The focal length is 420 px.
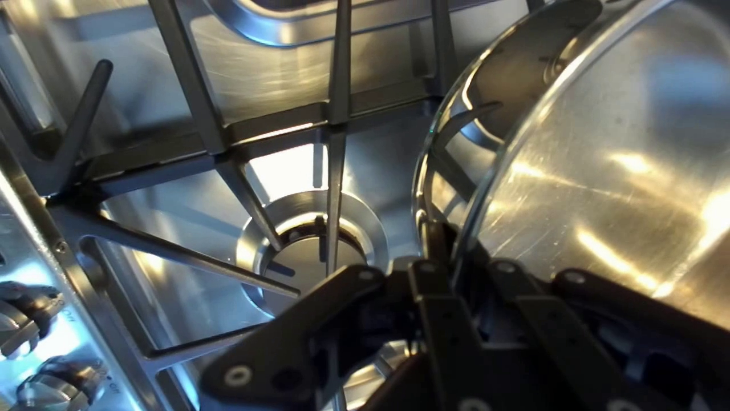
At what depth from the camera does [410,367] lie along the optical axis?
8.9cm

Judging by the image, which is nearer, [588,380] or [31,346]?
[588,380]

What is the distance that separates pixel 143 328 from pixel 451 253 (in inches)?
9.96

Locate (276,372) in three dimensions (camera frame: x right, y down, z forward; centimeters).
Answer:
(-1.9, 3.4, 8.6)

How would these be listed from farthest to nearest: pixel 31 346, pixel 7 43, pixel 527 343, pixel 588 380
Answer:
1. pixel 31 346
2. pixel 7 43
3. pixel 527 343
4. pixel 588 380

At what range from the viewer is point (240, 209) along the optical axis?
1.133 ft

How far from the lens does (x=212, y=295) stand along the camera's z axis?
0.359m

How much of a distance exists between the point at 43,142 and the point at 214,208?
12.2cm

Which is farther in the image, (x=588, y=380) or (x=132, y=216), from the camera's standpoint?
(x=132, y=216)

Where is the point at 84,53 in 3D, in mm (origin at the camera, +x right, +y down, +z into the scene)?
(-183, -99, 270)

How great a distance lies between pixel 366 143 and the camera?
34.5 centimetres

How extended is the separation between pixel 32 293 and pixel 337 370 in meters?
0.272

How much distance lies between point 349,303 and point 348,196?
253 millimetres

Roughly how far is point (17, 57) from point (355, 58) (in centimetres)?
21.3

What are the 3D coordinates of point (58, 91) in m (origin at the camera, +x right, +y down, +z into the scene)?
(-0.195, -0.073, 0.264)

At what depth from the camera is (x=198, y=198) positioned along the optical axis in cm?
33.3

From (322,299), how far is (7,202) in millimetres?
247

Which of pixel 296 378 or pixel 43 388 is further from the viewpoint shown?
pixel 43 388

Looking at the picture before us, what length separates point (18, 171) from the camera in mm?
247

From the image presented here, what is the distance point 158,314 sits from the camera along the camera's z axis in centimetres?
33.3

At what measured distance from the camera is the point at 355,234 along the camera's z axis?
0.360 metres

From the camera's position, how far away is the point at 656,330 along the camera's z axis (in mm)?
101

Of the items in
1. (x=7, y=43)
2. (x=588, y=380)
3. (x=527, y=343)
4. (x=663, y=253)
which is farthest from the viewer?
(x=7, y=43)
